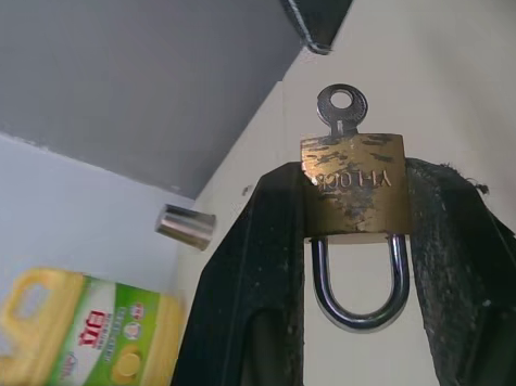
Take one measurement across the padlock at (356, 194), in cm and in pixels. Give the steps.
Actual size ≈ 5.9 cm
Edge pixels: (350, 86), (364, 330)
Size in pixels = √((364 - 350)² + (330 - 86)²) = 244 px
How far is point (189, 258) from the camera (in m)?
0.617
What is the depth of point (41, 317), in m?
0.468
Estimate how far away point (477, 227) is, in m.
0.069
